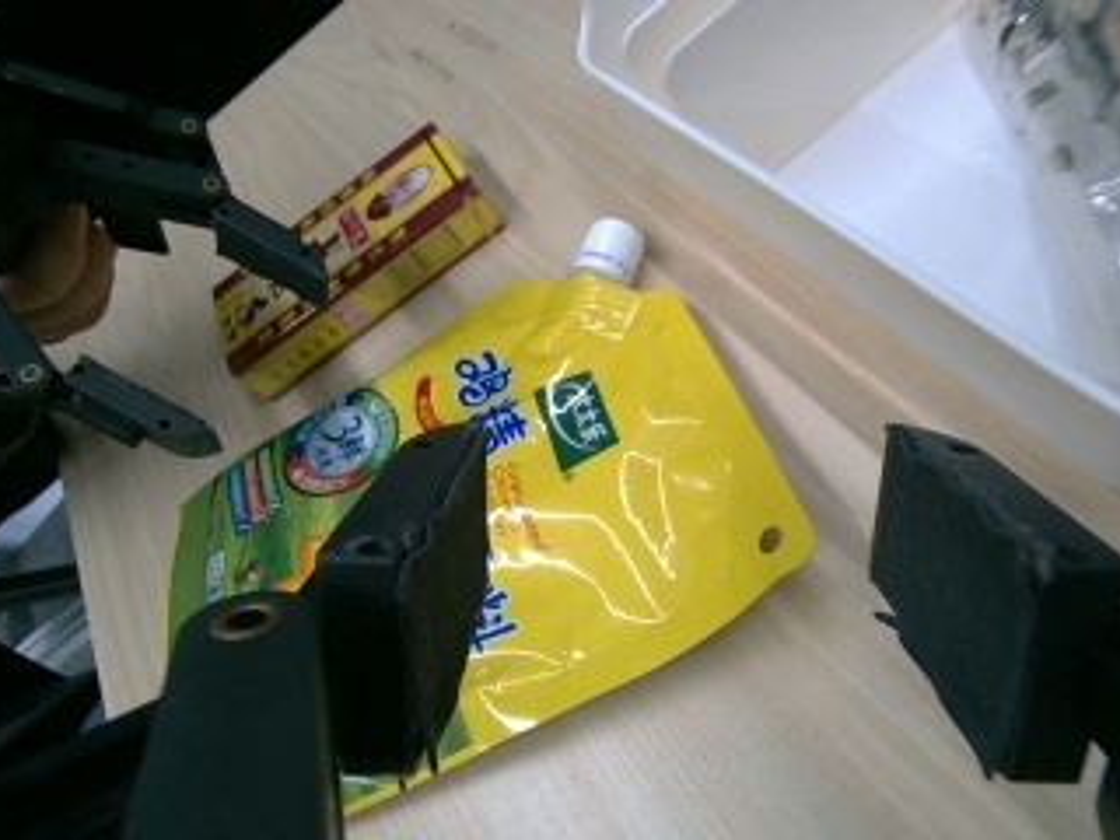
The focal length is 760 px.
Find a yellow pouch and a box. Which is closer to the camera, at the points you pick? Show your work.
Yellow pouch: pixel (652, 533), depth ≈ 19.6 cm
Box: pixel (411, 218), depth ≈ 29.1 cm
Comparison: 19.6 < 29.1
Closer to the camera: yellow pouch
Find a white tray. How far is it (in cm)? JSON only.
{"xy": [824, 103], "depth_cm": 24.9}
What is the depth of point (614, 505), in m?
0.203
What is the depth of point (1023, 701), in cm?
7.1
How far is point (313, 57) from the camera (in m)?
0.451
